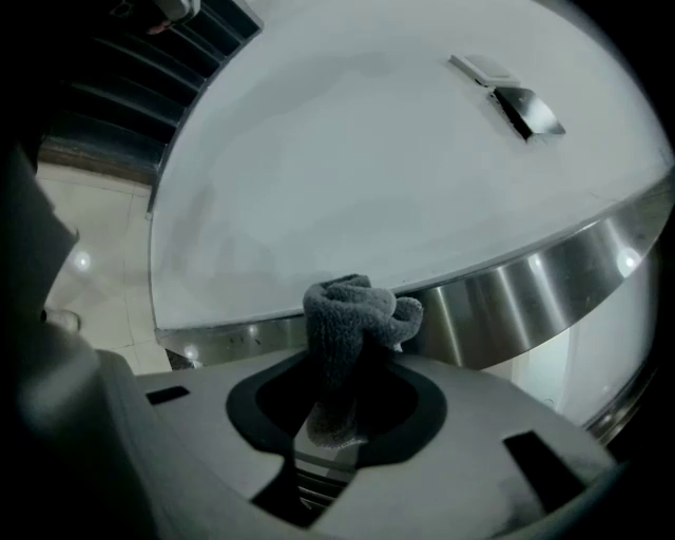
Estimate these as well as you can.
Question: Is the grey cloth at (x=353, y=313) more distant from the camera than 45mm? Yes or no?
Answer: yes

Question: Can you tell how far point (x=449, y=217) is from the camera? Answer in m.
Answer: Point (x=449, y=217) sits about 0.131m away.

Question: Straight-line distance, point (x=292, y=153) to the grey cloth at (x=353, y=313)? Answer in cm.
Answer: They're about 23.2cm apart.

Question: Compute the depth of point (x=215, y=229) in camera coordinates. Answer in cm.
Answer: The depth is 26.2cm.

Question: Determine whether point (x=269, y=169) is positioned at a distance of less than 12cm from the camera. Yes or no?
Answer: no

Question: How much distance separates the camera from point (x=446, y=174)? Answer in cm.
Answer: Maybe 13.1cm.

